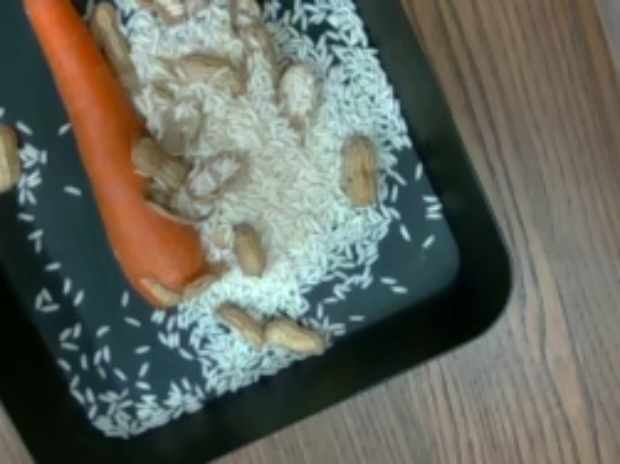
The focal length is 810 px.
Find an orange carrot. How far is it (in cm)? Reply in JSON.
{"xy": [156, 245], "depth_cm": 30.3}
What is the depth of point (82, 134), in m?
0.302
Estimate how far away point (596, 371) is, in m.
0.338
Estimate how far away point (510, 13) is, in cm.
31.3
